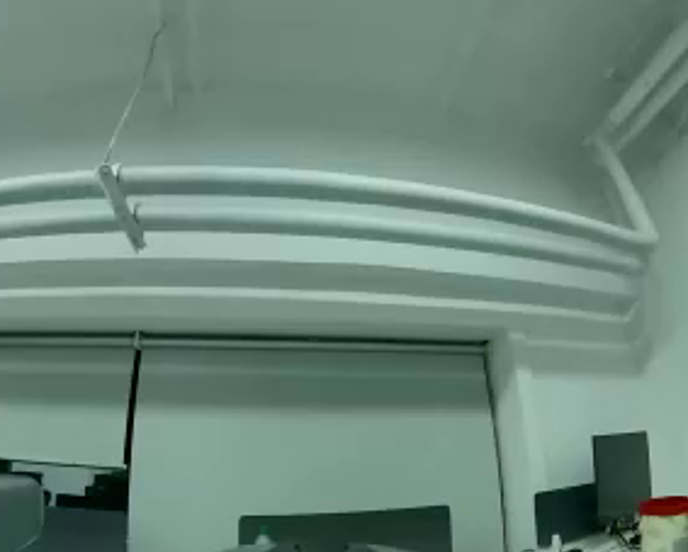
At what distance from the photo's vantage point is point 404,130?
7.735 ft

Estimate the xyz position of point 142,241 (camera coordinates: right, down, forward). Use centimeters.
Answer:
(-82.7, -16.9, 143.9)

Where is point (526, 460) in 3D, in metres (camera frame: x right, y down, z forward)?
(0.881, 0.828, 1.504)

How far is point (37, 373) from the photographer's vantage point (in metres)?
1.482

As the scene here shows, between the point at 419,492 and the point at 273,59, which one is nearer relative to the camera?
the point at 419,492

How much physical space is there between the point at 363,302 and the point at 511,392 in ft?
2.891

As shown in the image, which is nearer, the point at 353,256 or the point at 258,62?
the point at 353,256

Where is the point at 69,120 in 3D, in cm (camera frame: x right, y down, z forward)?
(-166.9, -106.4, 199.4)

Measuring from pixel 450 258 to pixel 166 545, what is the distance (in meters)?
1.894

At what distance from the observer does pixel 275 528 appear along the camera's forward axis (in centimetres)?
110.5

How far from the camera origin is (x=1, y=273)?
1.436 metres

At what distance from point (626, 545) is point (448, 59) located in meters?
2.681

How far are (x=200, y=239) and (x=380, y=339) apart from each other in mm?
1003

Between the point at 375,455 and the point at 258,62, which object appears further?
the point at 258,62

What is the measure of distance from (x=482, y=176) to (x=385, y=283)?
1023mm

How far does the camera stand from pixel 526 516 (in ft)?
4.572

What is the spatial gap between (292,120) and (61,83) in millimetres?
1535

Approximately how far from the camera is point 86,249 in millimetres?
1517

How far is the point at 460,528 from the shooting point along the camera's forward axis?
1.458 meters

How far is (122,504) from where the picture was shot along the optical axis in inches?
49.69

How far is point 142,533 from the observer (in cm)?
120.6
